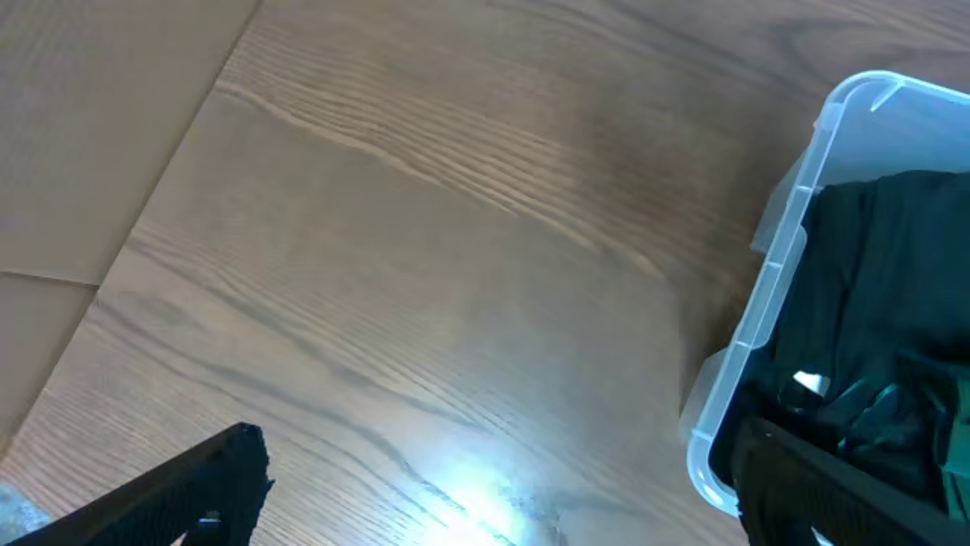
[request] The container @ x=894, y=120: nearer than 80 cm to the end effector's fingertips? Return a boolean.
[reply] True
